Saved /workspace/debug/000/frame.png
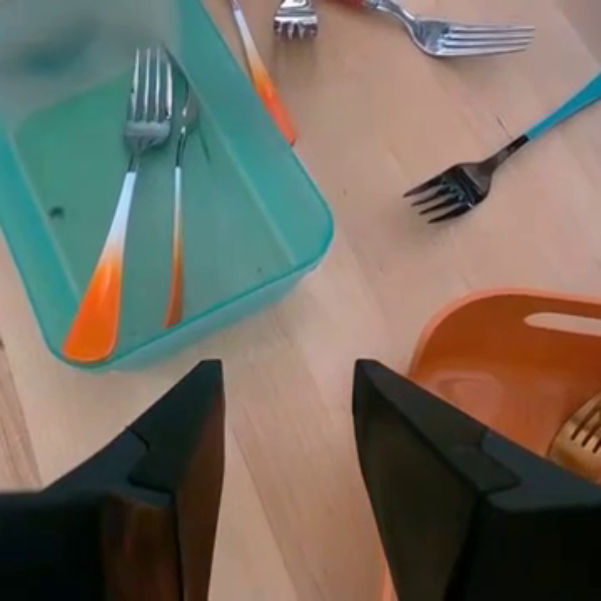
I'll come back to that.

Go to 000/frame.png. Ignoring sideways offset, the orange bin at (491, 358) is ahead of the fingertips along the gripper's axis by 14.0 cm.
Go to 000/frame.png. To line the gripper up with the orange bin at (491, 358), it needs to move 11.1 cm to the right.
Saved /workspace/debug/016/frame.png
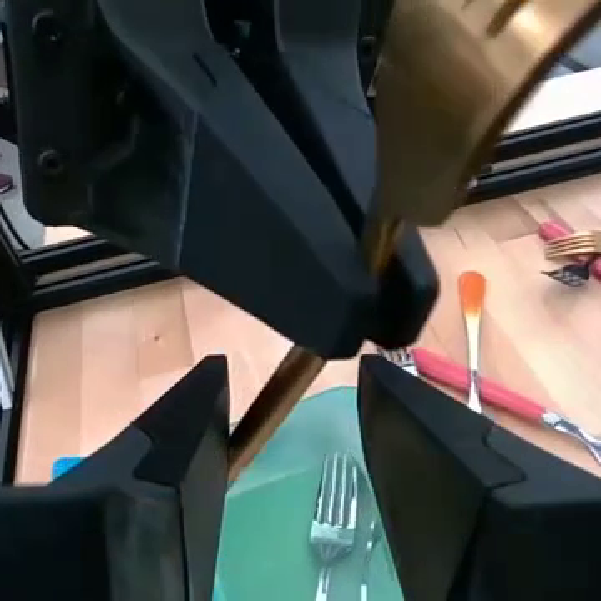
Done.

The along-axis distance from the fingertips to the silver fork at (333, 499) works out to 17.6 cm.
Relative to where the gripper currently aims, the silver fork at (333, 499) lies 4.8 cm to the right and 17.9 cm down.
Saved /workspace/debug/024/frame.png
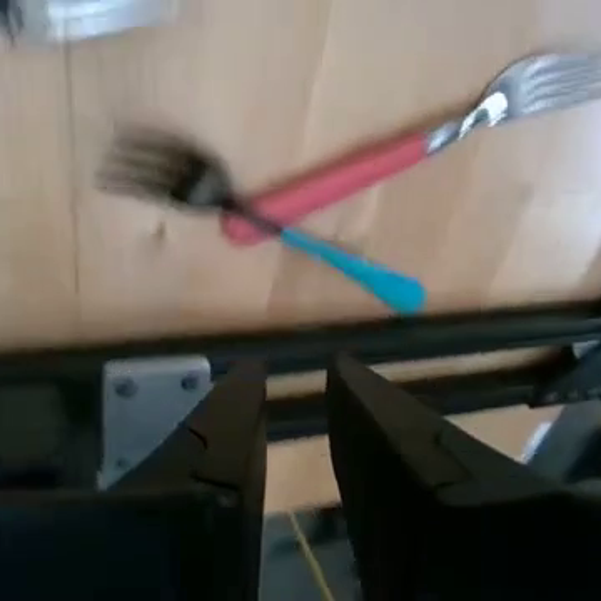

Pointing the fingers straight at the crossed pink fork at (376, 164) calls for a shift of 5.0 cm to the right and 2.7 cm up.
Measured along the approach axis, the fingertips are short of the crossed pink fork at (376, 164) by 14.7 cm.
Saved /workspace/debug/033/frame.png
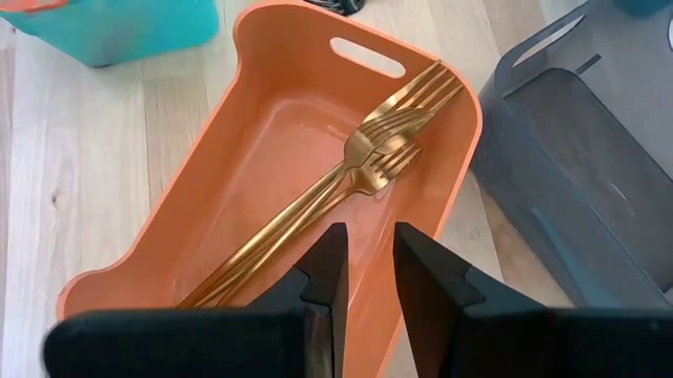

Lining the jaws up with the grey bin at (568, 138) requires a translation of 16.8 cm to the right and 0.0 cm up.
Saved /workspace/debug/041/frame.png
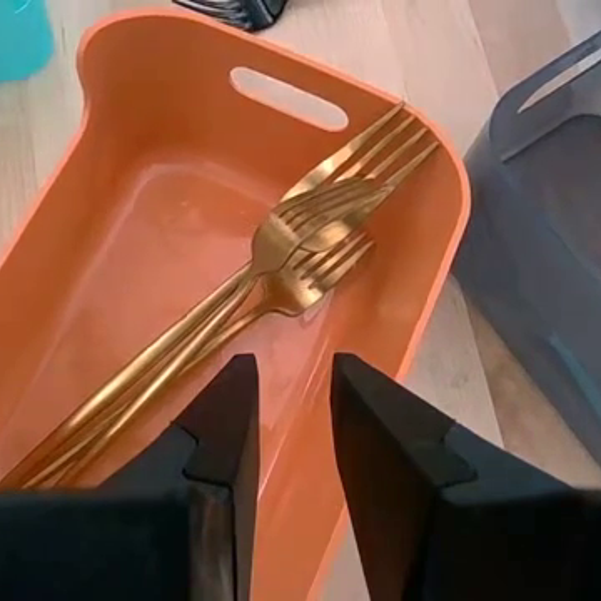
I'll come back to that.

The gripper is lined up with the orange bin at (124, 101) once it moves 5.6 cm to the left and 5.4 cm up.
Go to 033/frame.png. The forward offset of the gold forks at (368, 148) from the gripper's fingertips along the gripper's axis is 9.0 cm.
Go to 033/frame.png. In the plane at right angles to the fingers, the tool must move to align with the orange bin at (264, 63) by 5.6 cm to the left and 5.4 cm up.
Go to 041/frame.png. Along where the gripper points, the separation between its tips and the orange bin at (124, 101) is 13.5 cm.
